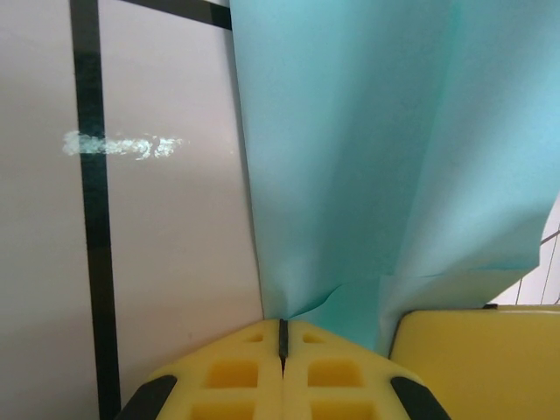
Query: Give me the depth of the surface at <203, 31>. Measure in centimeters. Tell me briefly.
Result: The camera is separated from the surface at <203, 31> by 6.5 cm.
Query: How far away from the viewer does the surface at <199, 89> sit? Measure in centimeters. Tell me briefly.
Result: Looking through the camera, the surface at <199, 89> is about 6.7 cm away.
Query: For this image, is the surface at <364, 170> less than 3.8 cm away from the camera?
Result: No.
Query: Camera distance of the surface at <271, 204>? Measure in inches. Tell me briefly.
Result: The z-distance from the camera to the surface at <271, 204> is 3.2 in.
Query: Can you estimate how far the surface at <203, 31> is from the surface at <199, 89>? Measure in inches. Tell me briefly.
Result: Measured in 3D, the distance from the surface at <199, 89> to the surface at <203, 31> is 0.4 in.
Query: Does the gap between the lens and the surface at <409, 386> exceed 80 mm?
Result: No.
